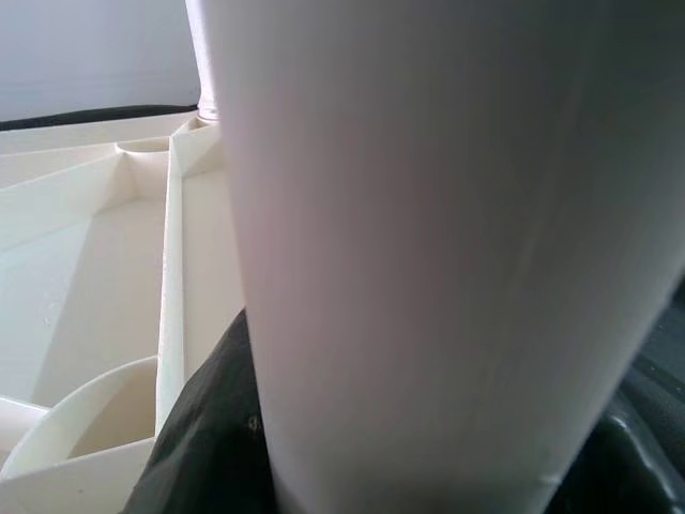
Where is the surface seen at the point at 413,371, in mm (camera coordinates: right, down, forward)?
(9, 16, 58)

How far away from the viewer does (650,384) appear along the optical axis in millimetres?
65

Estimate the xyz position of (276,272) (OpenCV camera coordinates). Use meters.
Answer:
(-0.009, 0.003, 0.060)

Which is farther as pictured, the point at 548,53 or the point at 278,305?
the point at 278,305

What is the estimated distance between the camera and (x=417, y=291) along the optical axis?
5.2 centimetres

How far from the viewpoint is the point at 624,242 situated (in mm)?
51

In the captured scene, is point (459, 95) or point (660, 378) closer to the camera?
point (459, 95)

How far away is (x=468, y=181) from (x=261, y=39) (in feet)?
0.092

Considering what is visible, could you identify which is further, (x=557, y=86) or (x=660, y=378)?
(x=660, y=378)

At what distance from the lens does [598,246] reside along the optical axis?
50mm

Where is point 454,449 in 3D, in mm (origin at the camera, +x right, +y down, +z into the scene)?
(16, 29, 63)

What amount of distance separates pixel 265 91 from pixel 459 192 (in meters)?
0.025

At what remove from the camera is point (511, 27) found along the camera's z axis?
40 mm

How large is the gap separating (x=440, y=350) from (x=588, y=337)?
0.020 m

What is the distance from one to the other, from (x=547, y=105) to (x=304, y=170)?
27mm

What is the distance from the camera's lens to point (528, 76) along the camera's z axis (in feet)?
0.136

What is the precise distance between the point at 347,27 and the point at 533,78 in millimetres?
19

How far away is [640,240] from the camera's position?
52mm

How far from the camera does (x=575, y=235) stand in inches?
1.92

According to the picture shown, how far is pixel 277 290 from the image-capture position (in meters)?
0.061
